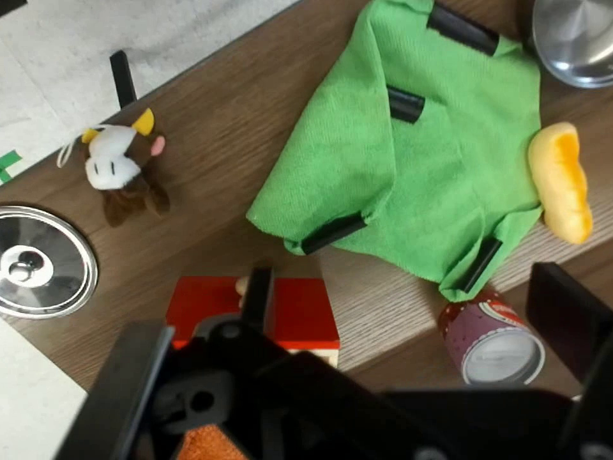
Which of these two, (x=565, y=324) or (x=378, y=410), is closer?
(x=378, y=410)

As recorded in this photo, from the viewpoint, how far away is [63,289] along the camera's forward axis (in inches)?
14.50

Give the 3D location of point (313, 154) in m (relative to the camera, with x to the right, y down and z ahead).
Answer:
(0.005, -0.050, 0.315)

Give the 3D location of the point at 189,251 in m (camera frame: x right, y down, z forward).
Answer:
(-0.090, 0.017, 0.365)

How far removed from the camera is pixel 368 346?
0.42 m

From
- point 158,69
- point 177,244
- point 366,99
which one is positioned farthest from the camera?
point 158,69

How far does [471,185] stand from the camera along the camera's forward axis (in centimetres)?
35.0

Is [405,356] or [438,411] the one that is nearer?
[438,411]

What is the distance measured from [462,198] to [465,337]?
0.366 ft

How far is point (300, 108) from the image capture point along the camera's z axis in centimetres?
32.1

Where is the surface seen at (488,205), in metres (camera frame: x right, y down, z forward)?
(0.141, -0.019, 0.359)

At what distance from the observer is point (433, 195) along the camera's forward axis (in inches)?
13.70

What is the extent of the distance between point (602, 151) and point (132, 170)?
0.34m

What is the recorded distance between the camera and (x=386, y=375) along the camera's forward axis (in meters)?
0.44

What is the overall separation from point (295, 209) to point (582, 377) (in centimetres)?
22.5

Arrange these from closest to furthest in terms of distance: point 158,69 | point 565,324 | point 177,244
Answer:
point 565,324, point 177,244, point 158,69

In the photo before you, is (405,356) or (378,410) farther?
(405,356)

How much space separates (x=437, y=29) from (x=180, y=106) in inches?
6.88

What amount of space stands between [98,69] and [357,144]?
90.6cm

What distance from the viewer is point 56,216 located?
0.35 m

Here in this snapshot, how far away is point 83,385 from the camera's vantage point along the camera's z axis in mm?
419

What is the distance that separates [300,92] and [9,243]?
237 millimetres

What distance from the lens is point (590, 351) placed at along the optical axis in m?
0.12
